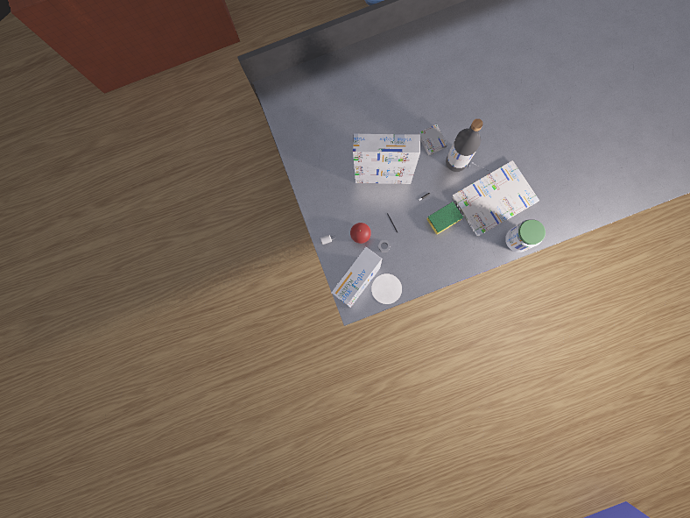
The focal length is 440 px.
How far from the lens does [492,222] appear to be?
1504 mm

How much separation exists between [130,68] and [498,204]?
201.8cm

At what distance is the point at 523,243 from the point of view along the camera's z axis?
4.562ft

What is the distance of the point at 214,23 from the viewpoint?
88.84 inches

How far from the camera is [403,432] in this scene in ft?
6.961

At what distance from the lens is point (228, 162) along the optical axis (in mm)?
2359

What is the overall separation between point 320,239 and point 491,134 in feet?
2.321

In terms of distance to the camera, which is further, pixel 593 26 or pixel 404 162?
pixel 593 26

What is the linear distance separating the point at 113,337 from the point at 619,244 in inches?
101.30

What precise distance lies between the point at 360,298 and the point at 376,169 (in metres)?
0.432

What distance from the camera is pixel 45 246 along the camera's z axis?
7.694ft

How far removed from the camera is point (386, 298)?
150.3cm

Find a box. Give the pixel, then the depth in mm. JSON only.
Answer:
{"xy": [433, 139], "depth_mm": 1551}

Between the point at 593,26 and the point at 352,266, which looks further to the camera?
the point at 593,26

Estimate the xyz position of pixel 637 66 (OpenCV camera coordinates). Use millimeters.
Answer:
(1039, -683, 1577)

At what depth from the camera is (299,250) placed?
2273 mm

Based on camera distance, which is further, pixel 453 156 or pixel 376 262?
pixel 453 156

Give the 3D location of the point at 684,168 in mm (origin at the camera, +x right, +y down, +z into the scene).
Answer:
(1159, -308, 1517)

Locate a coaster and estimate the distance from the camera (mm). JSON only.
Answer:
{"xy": [386, 288], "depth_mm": 1508}
